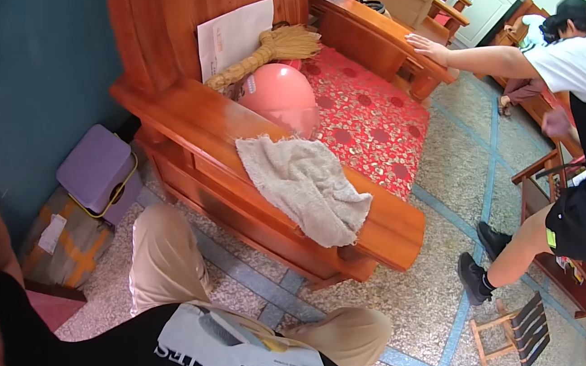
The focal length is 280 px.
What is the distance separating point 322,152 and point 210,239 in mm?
651

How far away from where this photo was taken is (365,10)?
0.793m

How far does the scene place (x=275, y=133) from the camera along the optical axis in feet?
1.628

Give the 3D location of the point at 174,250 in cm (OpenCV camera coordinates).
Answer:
(-25.1, 13.5, 52.9)

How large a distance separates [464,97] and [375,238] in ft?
6.037

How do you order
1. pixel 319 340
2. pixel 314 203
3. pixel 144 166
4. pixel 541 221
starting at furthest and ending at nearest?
pixel 144 166 > pixel 541 221 > pixel 319 340 > pixel 314 203

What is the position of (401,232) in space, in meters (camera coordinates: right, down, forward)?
(0.192, 0.087, 0.461)

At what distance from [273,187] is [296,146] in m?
0.099

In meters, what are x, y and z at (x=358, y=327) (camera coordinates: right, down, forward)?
(0.135, 0.311, 0.529)

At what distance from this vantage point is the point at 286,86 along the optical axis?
641mm

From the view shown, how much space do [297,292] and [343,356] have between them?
1.477ft

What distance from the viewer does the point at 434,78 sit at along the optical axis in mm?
813

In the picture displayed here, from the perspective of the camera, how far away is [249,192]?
60.6cm

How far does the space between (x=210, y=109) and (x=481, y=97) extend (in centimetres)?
215.0

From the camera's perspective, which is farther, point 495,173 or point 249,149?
point 495,173

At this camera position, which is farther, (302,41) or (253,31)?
(302,41)

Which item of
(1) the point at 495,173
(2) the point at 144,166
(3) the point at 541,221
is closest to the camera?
(3) the point at 541,221

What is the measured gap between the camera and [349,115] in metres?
0.803

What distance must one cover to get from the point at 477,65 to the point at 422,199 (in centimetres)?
75.3

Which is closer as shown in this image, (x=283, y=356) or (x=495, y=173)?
(x=283, y=356)

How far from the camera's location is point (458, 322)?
95.1 centimetres

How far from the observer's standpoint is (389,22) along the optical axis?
78.8cm

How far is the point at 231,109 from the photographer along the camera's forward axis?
0.486 m
